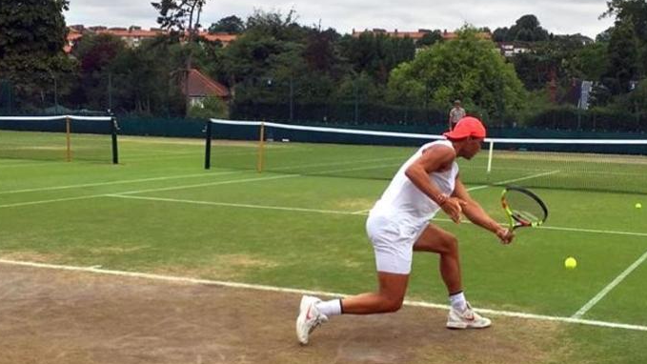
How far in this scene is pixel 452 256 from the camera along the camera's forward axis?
687 cm

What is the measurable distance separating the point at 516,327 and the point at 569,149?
98.2ft

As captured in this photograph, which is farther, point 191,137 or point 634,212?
point 191,137

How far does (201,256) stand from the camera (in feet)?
33.2

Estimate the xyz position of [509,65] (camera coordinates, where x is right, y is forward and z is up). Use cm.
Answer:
(1468, 7195, 922)

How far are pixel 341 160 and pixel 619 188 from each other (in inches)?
413

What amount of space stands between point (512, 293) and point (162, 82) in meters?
45.9

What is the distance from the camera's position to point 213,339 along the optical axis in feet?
21.8

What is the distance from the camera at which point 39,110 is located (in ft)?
159

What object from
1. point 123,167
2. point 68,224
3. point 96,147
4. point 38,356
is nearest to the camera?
point 38,356

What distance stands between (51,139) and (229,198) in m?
22.6

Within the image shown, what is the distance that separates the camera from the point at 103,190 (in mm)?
17353

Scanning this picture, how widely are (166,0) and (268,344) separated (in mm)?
59340

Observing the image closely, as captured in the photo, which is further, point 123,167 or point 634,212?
point 123,167

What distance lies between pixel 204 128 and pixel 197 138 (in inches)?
22.9

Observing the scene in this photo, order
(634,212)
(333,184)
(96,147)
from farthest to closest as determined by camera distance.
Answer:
(96,147) > (333,184) > (634,212)

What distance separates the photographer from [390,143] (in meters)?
40.1

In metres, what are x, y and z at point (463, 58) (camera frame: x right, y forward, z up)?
(10.09, 65.70, 8.88)

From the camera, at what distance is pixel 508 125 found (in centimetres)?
4007

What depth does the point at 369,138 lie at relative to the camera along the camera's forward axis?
39322 mm

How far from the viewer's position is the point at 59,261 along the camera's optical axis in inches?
385

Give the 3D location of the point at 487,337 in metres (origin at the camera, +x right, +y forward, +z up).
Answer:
(1.21, 6.73, -1.15)

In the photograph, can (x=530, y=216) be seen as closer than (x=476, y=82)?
Yes
